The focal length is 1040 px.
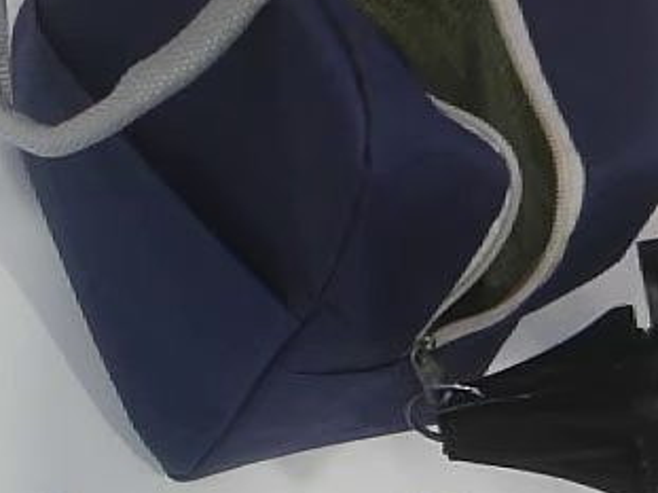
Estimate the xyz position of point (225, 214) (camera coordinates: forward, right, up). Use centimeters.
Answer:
(32.2, -3.2, 1.0)

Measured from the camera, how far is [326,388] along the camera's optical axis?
35.0 cm

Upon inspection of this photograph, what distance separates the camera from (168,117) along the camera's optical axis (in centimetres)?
32.3

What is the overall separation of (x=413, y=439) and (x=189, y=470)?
117 millimetres

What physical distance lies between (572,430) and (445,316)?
0.052m

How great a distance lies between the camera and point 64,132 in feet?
1.011

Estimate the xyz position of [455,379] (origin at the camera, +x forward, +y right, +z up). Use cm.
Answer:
(37.0, 4.4, -4.7)

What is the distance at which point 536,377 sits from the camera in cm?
34.0

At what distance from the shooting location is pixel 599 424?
12.48 inches

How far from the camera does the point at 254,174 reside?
305mm

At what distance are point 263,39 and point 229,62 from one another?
0.72 inches

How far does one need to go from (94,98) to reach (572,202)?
0.160 meters

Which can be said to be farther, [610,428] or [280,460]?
[280,460]

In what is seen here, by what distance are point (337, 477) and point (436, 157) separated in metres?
0.198

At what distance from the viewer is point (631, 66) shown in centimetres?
31.4

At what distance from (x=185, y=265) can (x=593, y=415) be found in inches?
5.30

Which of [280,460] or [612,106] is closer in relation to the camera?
[612,106]

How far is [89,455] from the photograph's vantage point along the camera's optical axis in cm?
39.3

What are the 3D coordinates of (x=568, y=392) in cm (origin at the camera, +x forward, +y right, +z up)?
(32.7, 7.3, -4.5)

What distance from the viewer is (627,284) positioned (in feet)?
1.843
